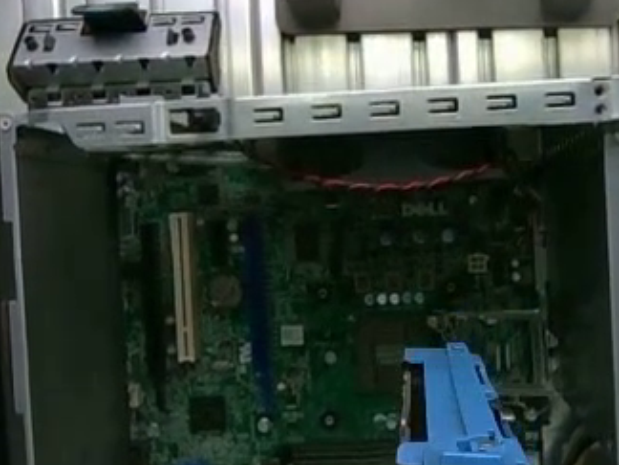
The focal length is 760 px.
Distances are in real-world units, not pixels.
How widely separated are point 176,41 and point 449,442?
0.790 feet

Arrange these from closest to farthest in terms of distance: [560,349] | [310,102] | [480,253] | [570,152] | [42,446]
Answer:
[310,102], [42,446], [570,152], [560,349], [480,253]

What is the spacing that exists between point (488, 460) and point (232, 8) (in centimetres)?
38.7

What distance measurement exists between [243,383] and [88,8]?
226 mm

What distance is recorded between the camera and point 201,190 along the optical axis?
0.454 meters

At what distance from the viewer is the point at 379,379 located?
0.441m

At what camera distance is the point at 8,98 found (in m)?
0.489

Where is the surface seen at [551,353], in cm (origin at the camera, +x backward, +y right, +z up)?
(-40.5, 13.3, -6.7)

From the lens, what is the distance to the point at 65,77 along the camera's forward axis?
347 mm

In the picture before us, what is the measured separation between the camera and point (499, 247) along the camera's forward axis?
42.9 cm

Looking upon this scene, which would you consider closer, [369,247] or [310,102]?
[310,102]

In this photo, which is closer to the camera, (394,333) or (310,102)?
(310,102)

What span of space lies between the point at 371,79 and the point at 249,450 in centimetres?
23.2

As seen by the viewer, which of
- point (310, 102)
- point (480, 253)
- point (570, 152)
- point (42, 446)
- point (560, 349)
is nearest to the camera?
point (310, 102)

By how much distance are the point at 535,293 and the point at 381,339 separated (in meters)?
0.094

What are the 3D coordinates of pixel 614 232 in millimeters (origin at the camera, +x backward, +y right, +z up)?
(-286, 120, 0)

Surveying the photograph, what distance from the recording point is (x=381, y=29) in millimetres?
450

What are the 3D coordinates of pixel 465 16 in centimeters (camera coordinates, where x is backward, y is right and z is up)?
(-44.2, 9.3, 12.9)

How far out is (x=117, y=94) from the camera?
349 mm

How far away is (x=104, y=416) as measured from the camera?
0.437 m

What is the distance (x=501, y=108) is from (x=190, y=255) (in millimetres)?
226

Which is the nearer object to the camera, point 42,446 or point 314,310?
point 42,446

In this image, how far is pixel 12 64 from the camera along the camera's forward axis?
0.344m
